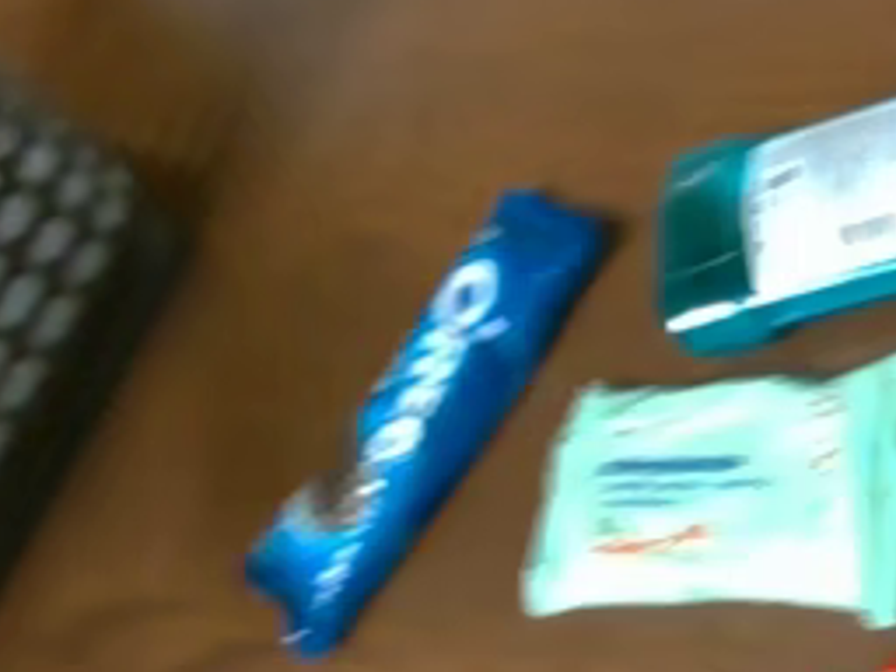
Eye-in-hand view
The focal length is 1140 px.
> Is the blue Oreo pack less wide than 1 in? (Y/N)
N
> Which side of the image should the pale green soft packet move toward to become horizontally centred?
left
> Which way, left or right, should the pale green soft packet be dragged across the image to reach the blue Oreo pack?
left
